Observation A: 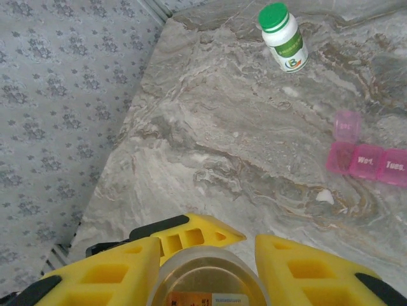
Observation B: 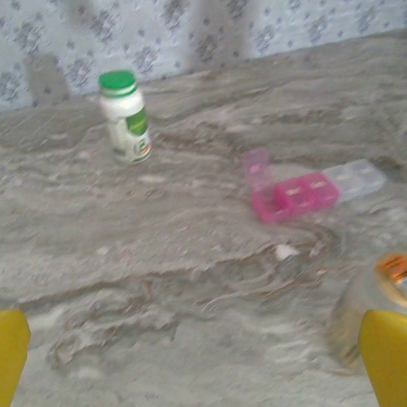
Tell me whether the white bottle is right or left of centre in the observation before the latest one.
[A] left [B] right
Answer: B
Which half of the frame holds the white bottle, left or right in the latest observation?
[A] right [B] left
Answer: B
